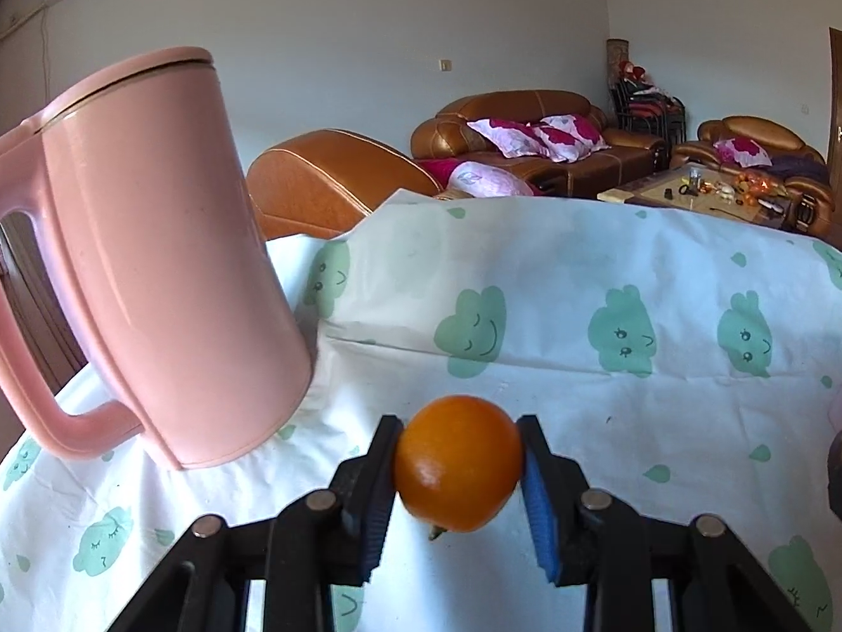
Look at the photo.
(1) Approaching the orange at pixel [459, 457] to sweep it apart from the tall pink jug: come at it from the left or right, in camera terms?
Solution: left
(2) If the two objects were slid sideways until they lined up along the camera's line of sight, which would block the other from view, the orange at pixel [459, 457] or the tall pink jug?
Solution: the orange
(3) A box must be placed so both the tall pink jug and the orange at pixel [459, 457] are to its right in the image. Which one should it sit just beside, the orange at pixel [459, 457] or the tall pink jug?
Solution: the tall pink jug
(4) If someone said the tall pink jug is farther from the camera than the orange at pixel [459, 457], would they be right or wrong?
Solution: right
